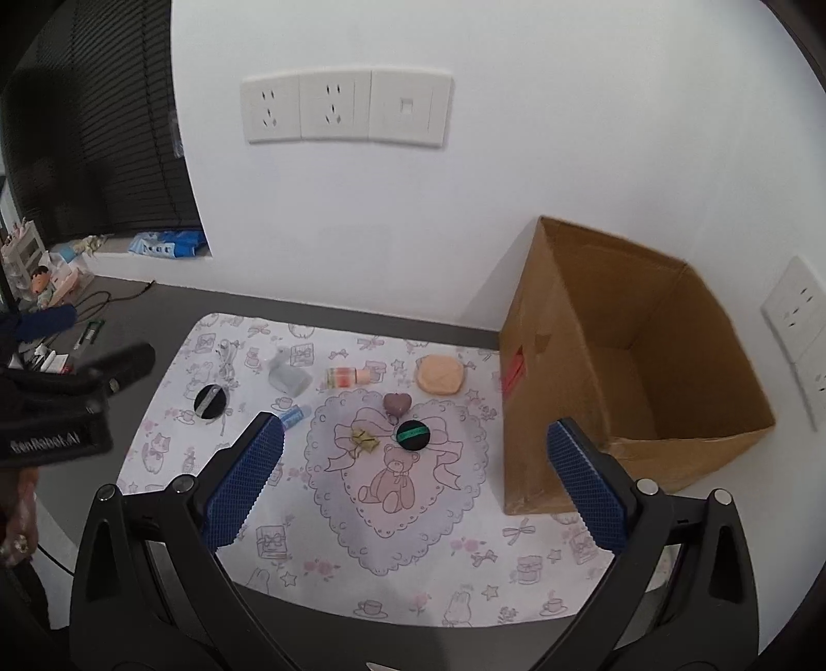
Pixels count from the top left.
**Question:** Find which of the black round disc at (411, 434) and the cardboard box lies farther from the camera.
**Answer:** cardboard box

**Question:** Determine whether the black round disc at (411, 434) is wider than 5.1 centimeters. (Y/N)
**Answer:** N

